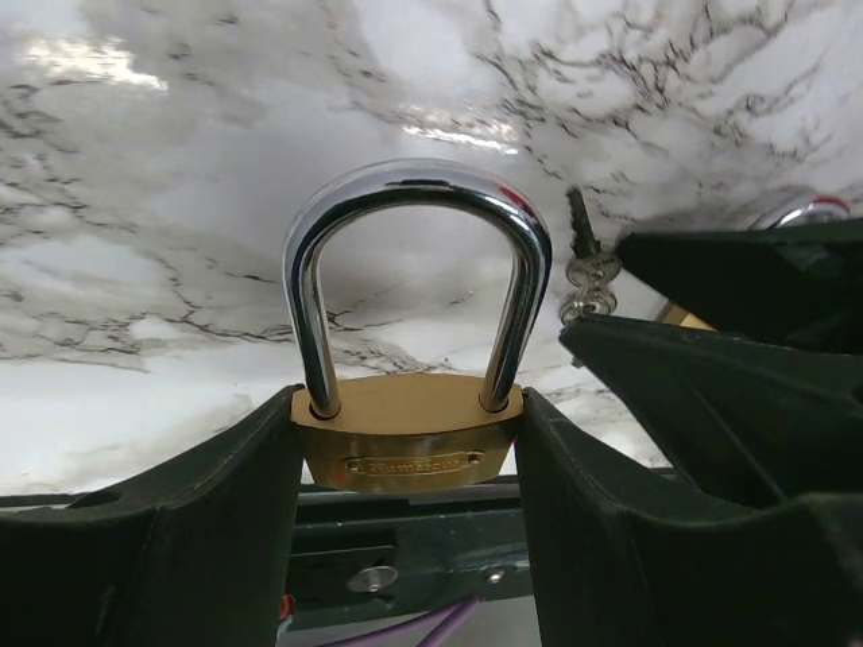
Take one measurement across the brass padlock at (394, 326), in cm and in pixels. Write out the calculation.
Physical size: about 4.6 cm
Endpoints: (294, 326), (531, 326)
Apparent size = 531 - 294 = 237 px
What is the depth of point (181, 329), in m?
0.171
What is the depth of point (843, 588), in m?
0.032
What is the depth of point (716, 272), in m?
0.177
